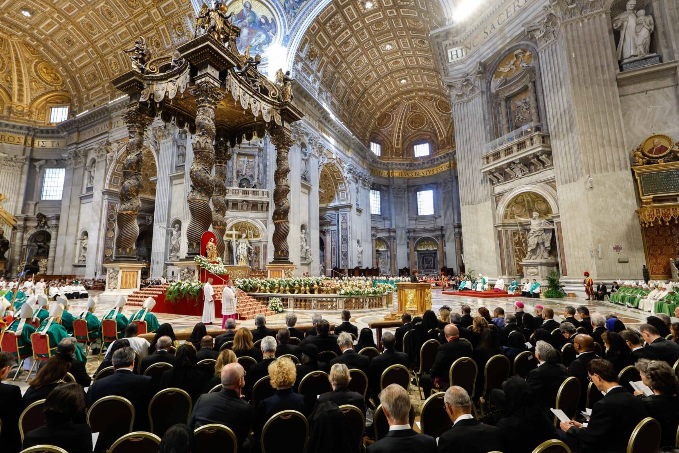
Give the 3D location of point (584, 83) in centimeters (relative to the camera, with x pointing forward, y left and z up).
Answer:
(1302, -884, 518)

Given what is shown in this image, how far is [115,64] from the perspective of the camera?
21787 millimetres

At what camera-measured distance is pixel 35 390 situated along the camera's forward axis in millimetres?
2229

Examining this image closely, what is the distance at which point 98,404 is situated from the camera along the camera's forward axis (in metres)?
2.13

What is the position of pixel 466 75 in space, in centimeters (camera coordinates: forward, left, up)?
(1833, -654, 782)

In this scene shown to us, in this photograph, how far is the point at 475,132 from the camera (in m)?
18.0

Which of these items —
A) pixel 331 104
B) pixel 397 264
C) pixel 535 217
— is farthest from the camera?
pixel 397 264

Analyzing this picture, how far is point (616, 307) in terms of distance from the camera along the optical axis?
10.1 metres

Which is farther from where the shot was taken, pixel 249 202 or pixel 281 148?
pixel 249 202

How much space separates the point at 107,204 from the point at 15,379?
19.7m

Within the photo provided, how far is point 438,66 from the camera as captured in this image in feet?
79.8

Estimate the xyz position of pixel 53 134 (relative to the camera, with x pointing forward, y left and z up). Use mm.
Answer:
(24286, 20764, 6685)

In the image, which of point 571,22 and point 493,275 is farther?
point 493,275

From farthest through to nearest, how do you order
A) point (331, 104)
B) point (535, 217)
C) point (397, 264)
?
point (397, 264)
point (331, 104)
point (535, 217)

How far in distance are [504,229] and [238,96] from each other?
42.0ft

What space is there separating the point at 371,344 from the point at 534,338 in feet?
5.94

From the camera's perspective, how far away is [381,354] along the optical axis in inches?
139

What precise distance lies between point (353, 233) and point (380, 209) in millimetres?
7496

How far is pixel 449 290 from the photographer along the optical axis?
20.0m

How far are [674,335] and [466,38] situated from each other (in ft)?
60.8

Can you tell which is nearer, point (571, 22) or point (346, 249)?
point (571, 22)

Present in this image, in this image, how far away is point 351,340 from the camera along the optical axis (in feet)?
11.2

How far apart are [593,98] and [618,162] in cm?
248
